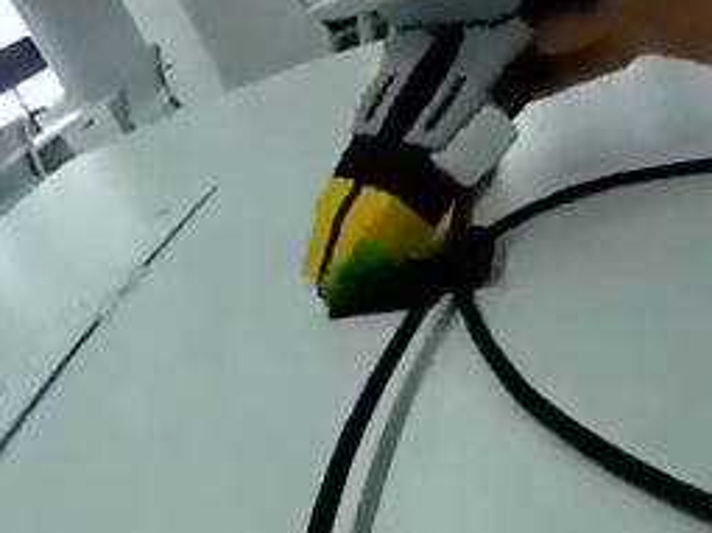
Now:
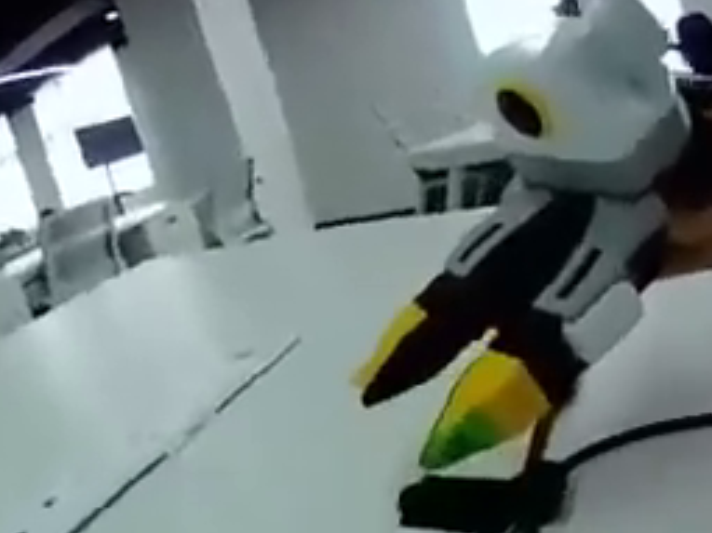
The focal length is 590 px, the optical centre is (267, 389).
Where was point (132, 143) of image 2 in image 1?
[35, 61]
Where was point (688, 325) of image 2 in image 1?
[596, 106]
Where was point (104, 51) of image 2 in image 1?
out of view
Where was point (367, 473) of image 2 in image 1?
[293, 281]
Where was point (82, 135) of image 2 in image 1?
out of view
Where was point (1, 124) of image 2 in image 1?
out of view
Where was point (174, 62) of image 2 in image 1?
out of view
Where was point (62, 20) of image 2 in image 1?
out of view
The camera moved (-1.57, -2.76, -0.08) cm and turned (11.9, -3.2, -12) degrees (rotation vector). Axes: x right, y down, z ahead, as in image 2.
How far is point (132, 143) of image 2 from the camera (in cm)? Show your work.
In image 1: (35, 61)
Lens distortion: too large to triangulate
Depth ≈ 437.1 cm
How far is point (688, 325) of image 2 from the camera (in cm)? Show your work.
In image 1: (596, 106)
Lens distortion: too large to triangulate
Depth ≈ 29.5 cm
